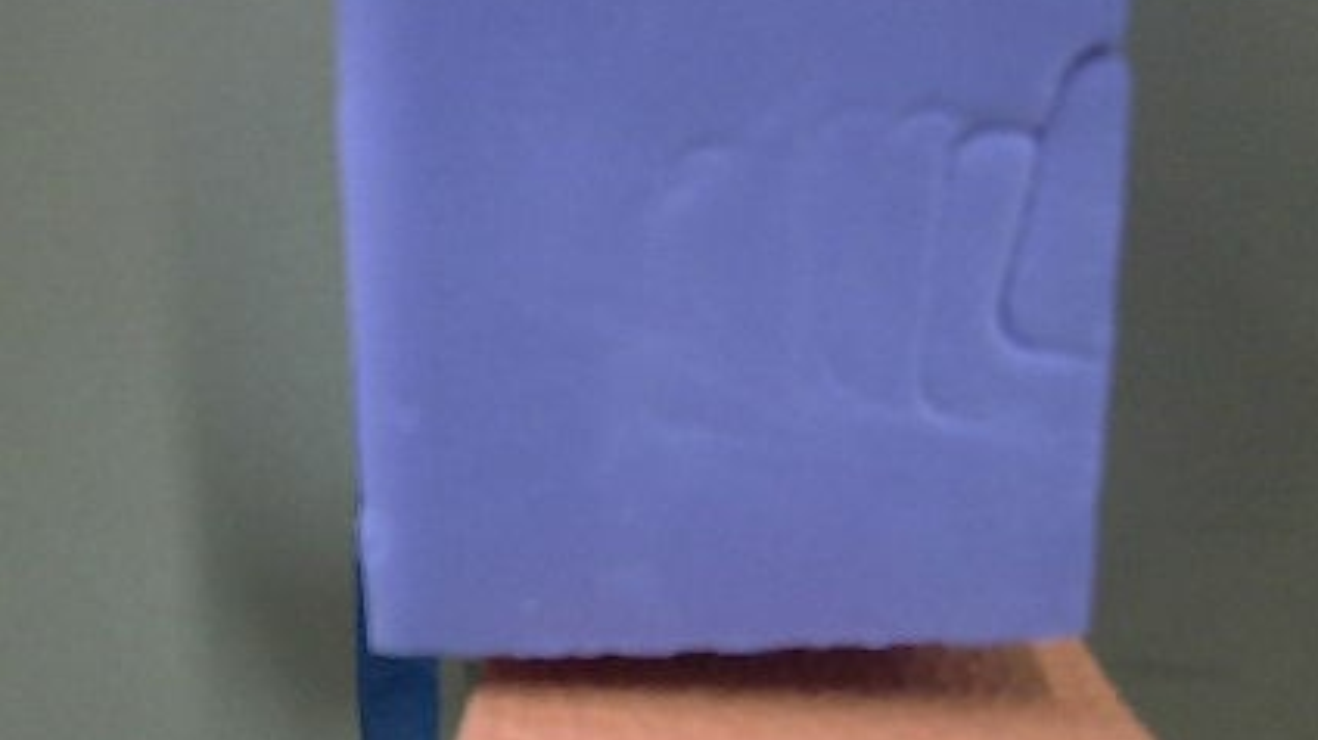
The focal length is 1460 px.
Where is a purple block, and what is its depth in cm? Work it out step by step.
Pixel: (738, 129)
Edges: (349, 244), (1117, 244)
Span in the image = 1117 - 349 = 768 px
True span: about 5.7 cm
Distance = focal length * true span / span in the image = 1460 * 5.7 / 768 = 10.8 cm
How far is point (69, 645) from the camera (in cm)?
17.7
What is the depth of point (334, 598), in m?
0.18
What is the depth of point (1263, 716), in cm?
18.3
